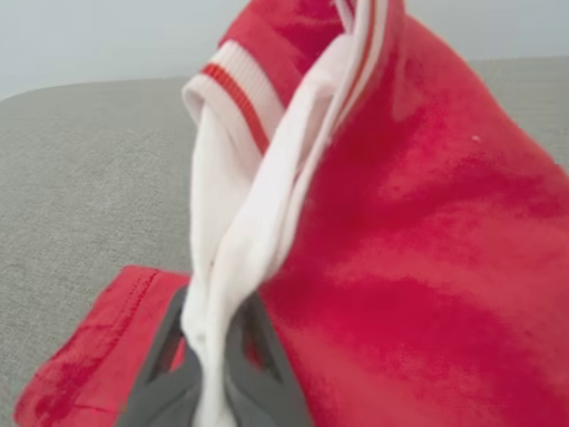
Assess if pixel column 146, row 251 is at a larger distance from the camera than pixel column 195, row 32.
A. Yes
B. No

B

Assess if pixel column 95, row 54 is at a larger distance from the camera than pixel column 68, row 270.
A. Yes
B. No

A

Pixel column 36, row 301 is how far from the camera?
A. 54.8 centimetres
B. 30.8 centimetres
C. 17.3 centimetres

B

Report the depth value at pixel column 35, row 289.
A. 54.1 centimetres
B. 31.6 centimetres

B

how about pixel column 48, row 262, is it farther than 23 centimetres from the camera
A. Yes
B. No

A

